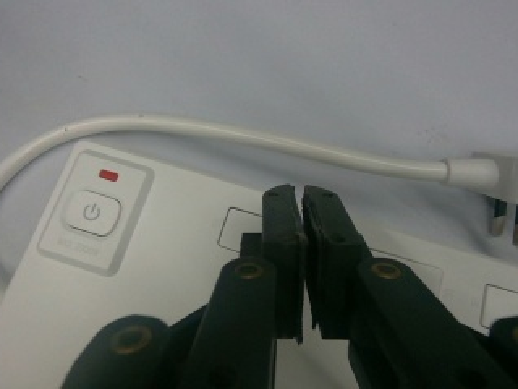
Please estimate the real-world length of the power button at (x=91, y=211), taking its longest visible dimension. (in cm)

1.9 centimeters.

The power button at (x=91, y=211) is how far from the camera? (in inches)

4.7 inches.

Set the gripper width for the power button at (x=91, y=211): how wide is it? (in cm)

1.2 centimeters.

